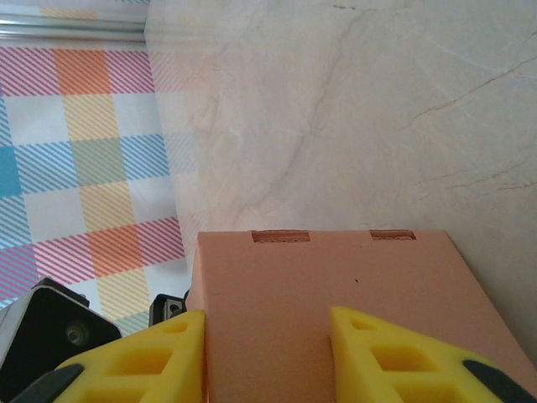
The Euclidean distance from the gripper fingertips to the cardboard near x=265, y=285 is 1.2 centimeters.
